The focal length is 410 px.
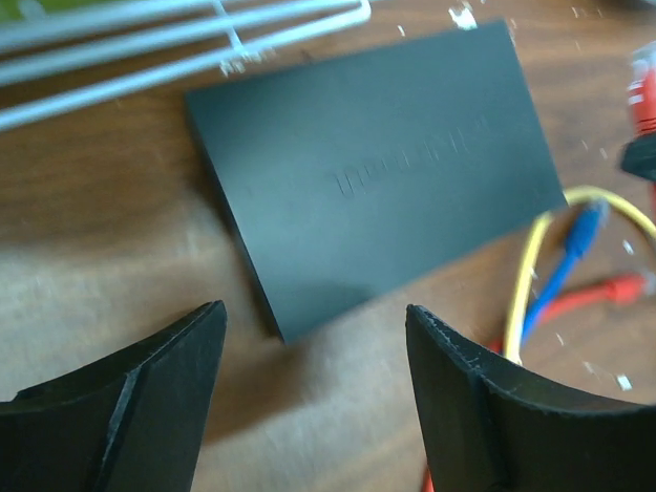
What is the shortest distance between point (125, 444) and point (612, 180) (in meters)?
0.291

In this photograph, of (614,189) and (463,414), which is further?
(614,189)

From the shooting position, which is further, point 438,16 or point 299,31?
point 438,16

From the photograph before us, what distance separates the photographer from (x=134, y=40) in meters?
0.164

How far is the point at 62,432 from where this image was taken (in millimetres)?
61

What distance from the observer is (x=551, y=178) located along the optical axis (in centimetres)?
20.3

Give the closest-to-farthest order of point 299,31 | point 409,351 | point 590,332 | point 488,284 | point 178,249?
1. point 409,351
2. point 178,249
3. point 299,31
4. point 488,284
5. point 590,332

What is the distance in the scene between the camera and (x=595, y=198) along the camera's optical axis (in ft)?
0.804

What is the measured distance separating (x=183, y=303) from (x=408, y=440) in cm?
12.3

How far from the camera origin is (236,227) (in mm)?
152

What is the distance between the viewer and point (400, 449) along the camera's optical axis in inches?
7.56

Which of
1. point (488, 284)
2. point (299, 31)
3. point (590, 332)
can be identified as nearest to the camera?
point (299, 31)

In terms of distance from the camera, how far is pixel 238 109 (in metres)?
0.153

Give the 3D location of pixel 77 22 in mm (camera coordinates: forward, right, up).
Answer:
(158, -96, 86)

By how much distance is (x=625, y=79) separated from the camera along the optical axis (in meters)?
0.263

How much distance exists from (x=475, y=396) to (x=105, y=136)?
0.520 feet

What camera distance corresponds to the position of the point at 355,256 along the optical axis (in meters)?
0.165

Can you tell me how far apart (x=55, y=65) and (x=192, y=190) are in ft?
0.219

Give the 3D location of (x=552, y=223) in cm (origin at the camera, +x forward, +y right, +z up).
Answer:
(23.3, 13.0, 1.3)

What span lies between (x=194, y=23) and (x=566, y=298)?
9.23 inches

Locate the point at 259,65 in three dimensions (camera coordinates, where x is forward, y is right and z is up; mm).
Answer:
(182, -30, 80)

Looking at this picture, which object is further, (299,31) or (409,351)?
(299,31)

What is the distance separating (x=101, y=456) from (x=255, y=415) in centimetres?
10.7
